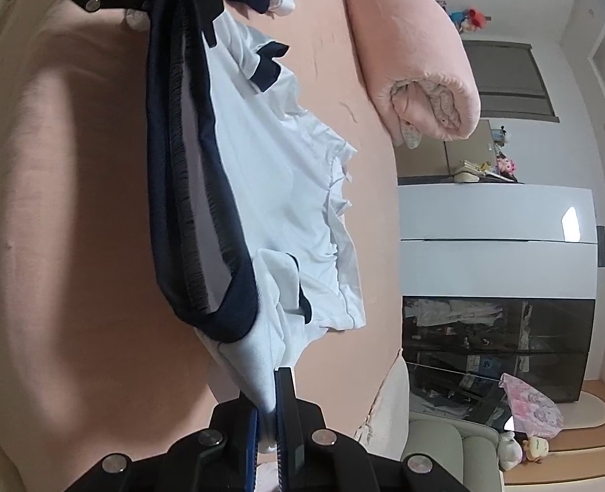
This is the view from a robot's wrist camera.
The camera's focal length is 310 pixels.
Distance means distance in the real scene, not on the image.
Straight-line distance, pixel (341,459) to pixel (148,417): 6.2in.
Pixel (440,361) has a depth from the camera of 88.1in.
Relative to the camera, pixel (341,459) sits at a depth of 2.4in.
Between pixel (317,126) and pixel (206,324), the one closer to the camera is pixel (206,324).
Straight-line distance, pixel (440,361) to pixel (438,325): 12.1in.
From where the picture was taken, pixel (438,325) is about 88.7in away.
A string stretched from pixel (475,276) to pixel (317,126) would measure 83.2in.
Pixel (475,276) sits 82.7in from the camera.
